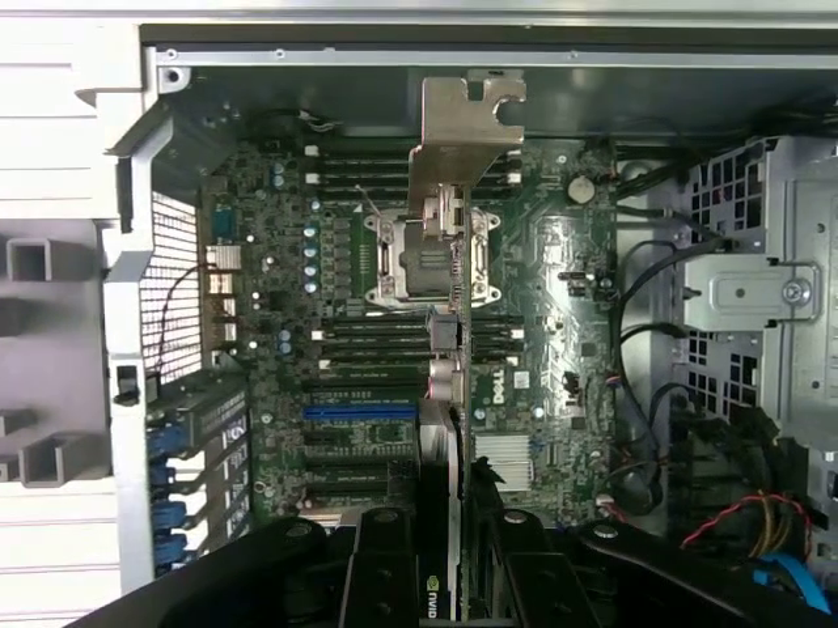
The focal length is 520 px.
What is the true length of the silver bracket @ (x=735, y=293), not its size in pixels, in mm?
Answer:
87 millimetres
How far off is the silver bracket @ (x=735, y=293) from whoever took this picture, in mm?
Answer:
321 millimetres
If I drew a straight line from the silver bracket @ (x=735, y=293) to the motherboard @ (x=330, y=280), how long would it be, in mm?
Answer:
275 millimetres
